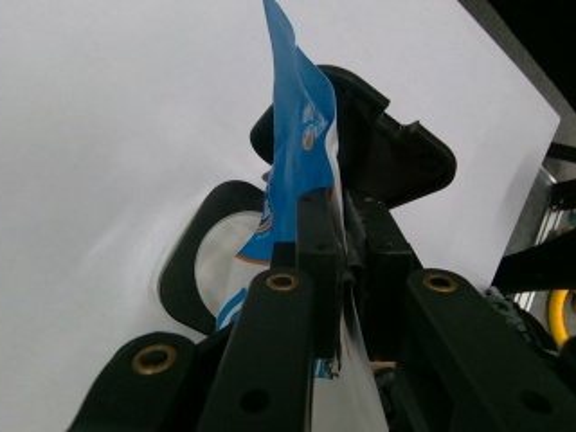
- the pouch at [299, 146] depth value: 129 millimetres
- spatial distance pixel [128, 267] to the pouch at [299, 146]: 164 millimetres
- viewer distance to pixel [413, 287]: 75 millimetres
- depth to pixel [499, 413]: 47 millimetres
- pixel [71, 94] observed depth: 246 millimetres
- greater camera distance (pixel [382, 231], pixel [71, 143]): pixel [71, 143]
